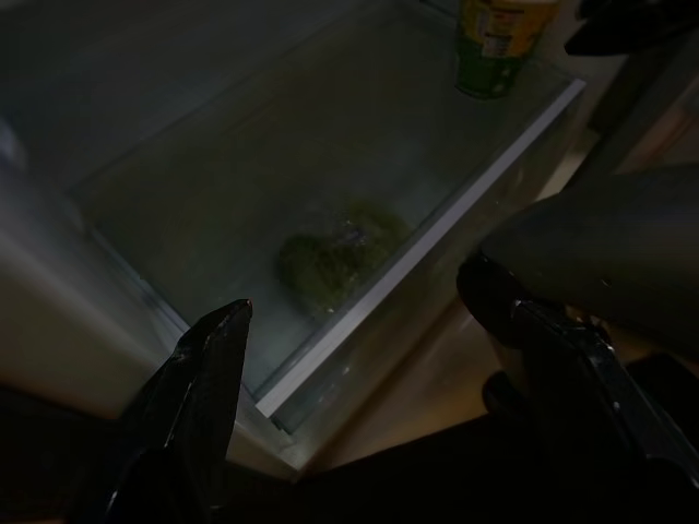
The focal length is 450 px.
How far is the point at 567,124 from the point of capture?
0.49 m

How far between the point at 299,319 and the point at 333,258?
2.68 inches

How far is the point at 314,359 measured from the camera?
12.62 inches

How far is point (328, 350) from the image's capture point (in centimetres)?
32.4

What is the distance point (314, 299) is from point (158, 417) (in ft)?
1.07

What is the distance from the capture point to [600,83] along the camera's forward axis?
460 mm

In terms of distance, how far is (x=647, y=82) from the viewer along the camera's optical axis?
1.395 feet

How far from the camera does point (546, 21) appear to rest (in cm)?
38.1

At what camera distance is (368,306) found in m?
0.34

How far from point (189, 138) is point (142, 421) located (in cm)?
42.7

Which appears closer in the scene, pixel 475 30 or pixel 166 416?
pixel 166 416

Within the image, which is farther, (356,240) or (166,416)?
(356,240)

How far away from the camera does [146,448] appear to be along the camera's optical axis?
6.4 centimetres

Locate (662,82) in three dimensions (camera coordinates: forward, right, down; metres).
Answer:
(0.413, 0.289, -0.165)

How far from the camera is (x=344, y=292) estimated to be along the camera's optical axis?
39.1cm

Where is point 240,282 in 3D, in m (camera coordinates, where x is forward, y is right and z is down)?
(0.405, -0.102, 0.021)

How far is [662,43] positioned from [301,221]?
309mm

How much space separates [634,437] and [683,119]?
0.47m

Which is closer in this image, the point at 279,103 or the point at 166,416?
the point at 166,416

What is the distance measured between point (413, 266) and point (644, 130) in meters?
0.30

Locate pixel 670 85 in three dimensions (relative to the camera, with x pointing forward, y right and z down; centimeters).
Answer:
(40.9, 29.3, -16.0)
